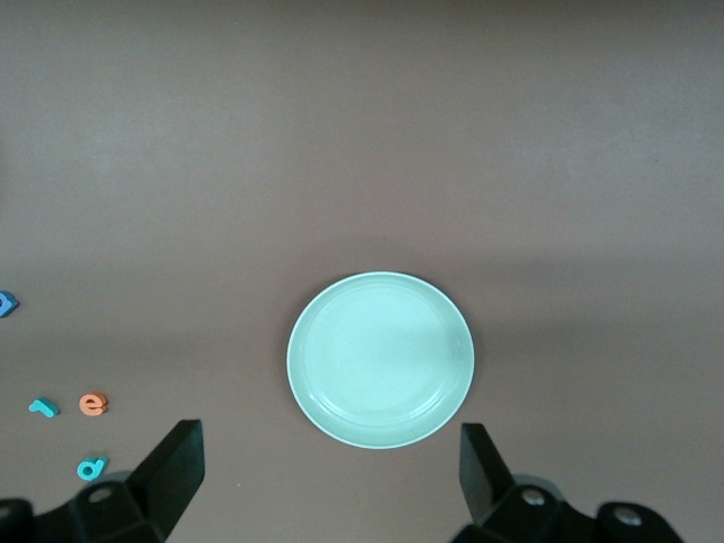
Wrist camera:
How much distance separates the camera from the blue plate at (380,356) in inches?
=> ~19.0 inches
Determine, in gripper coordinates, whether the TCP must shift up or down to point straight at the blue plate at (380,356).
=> down
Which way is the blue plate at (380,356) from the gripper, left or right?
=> right
